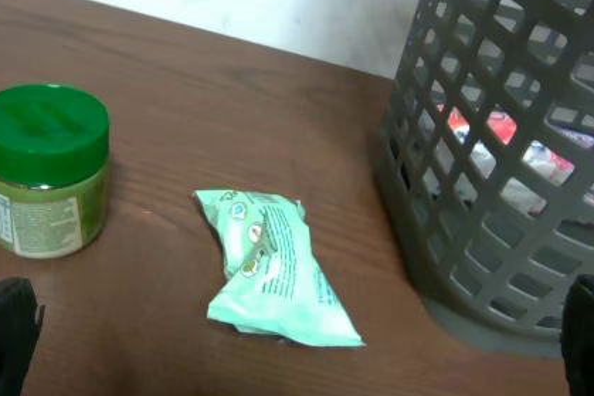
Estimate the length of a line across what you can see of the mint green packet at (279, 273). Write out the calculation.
Real size ≈ 8.4 cm
Endpoints: (272, 195), (286, 335)
Size in pixels = sqrt((286 - 272)^2 + (335 - 195)^2) = 141 px
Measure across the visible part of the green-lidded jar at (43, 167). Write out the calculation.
Real size ≈ 9.9 cm
Endpoints: (43, 84), (43, 257)
Size in pixels = 257 - 84 = 173 px
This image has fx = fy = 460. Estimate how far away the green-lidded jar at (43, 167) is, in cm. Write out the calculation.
Depth = focal length * real size / size in pixels = 460 * 9.9 / 173 = 26.3 cm
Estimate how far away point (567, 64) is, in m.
0.189
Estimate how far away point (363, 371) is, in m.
0.261
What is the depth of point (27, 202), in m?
0.237
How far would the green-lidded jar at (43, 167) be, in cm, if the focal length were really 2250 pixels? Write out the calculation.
Depth = focal length * real size / size in pixels = 2250 * 9.9 / 173 = 128.8 cm
